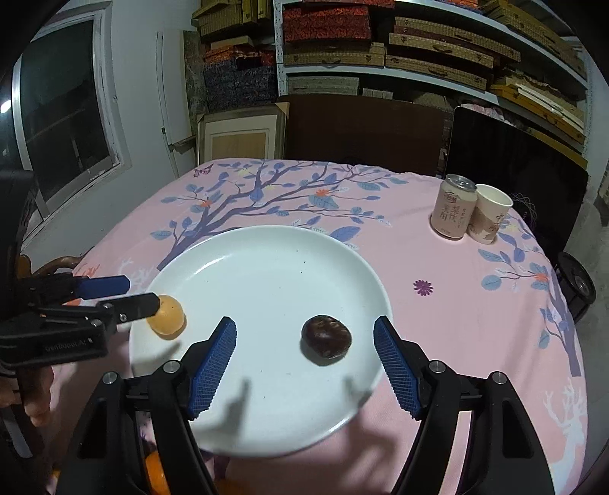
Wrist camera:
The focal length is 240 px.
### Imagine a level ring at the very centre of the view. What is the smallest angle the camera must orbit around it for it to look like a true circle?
about 50°

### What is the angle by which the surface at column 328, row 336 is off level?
about 4°

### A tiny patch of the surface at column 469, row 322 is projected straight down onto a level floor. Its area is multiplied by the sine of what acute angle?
about 90°

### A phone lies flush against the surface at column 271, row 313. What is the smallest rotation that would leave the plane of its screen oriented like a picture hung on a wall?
about 89°

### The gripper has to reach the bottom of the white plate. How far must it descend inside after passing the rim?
about 3 centimeters

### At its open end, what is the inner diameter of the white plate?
about 25 centimeters

